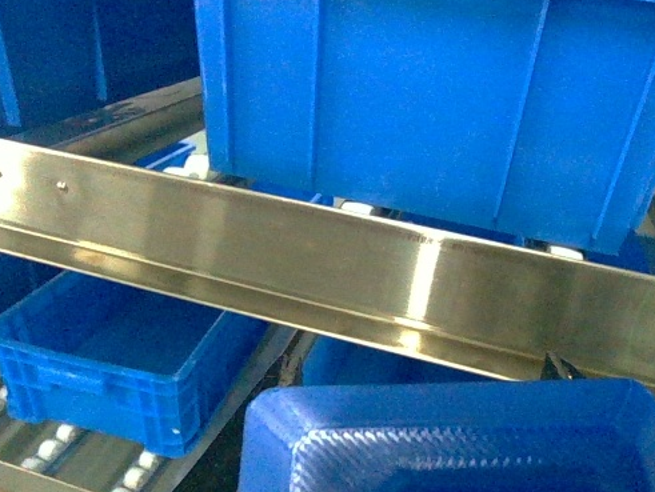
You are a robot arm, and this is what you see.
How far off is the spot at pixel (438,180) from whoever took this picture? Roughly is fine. Approximately 358 millimeters
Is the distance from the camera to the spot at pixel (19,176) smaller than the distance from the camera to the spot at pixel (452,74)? No
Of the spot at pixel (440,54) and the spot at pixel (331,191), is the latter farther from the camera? Yes
